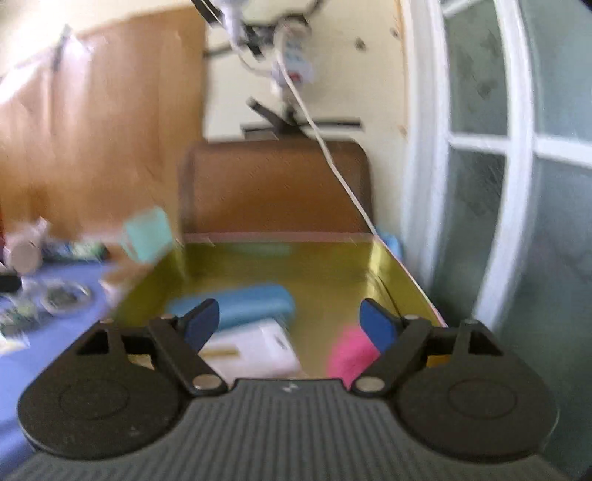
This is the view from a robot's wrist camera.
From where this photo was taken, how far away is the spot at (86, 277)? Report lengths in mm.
Approximately 412 millimeters

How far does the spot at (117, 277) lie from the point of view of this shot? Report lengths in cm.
Approximately 33.4 centimeters

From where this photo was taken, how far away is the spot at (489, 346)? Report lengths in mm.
Approximately 64 millimeters

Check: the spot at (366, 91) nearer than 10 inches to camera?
Nope

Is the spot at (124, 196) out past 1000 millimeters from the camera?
Nope

